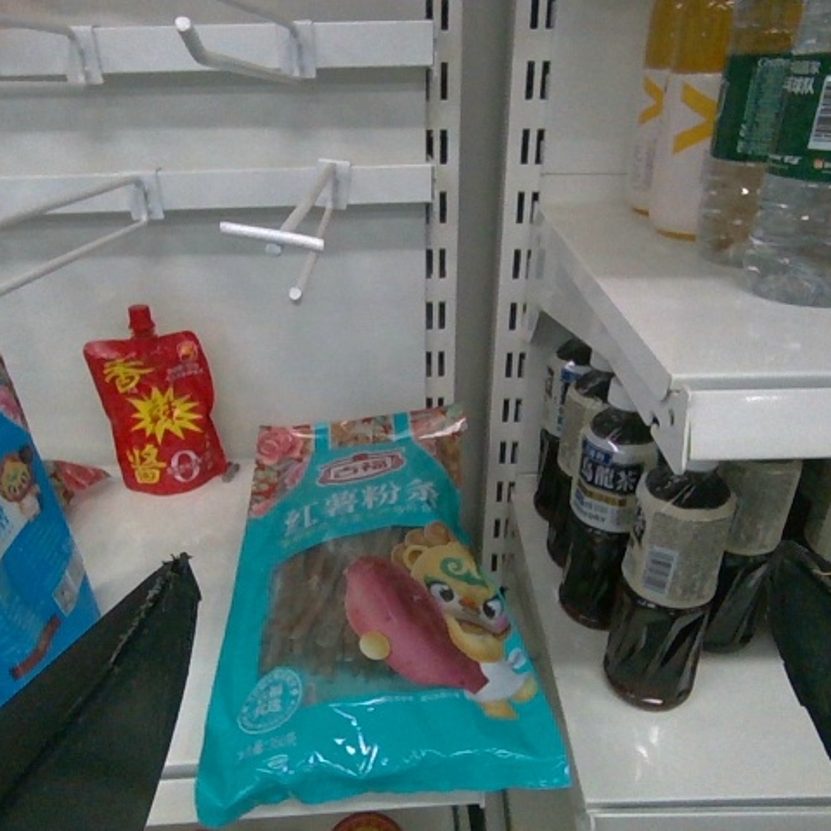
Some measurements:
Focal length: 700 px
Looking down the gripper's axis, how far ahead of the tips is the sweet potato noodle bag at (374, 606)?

Roughly 25.1 cm.

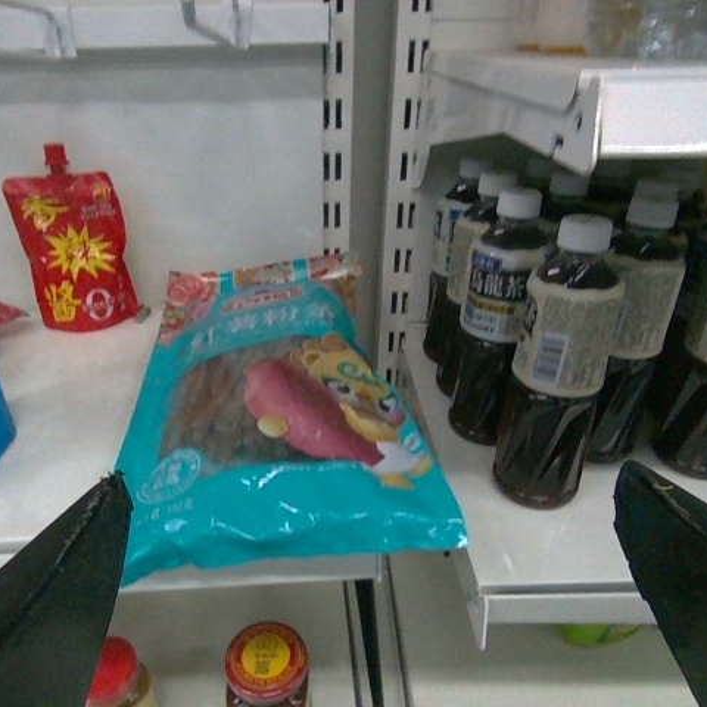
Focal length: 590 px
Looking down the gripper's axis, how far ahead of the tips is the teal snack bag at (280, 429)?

Roughly 22.0 cm.

